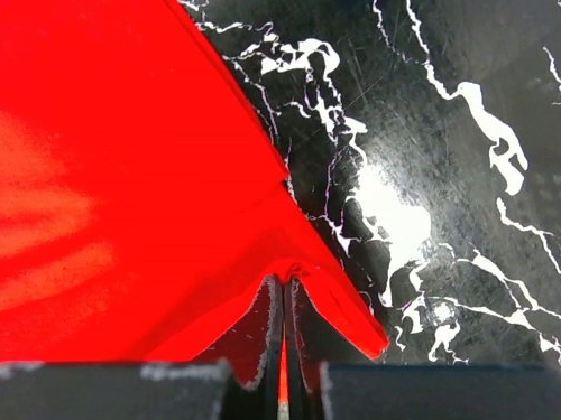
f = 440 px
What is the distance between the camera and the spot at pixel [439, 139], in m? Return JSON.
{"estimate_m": 0.182}
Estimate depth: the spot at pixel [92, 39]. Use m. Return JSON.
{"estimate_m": 0.178}
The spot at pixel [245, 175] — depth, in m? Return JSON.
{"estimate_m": 0.188}
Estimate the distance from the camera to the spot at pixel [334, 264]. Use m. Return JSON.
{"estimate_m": 0.199}
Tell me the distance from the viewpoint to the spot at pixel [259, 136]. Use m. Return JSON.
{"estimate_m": 0.185}
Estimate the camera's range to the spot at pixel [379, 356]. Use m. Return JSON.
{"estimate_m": 0.210}
